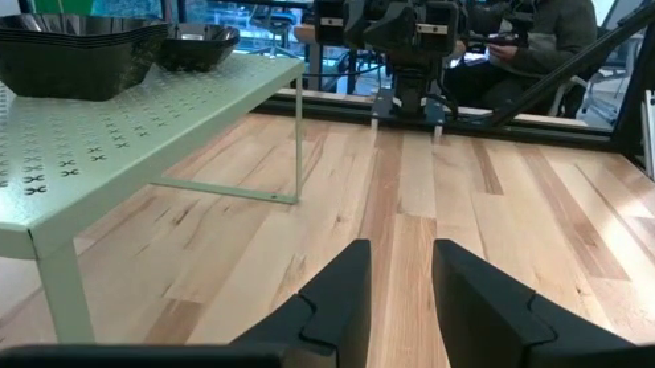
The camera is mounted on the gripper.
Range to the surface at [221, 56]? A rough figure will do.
About 36 centimeters
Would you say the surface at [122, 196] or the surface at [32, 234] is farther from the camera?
The surface at [122, 196]
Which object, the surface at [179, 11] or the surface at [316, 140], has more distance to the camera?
The surface at [179, 11]
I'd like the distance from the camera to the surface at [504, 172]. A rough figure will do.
About 58 centimeters
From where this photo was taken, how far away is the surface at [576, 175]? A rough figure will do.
About 58 centimeters
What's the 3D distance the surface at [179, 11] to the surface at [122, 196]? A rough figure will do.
About 527 centimeters
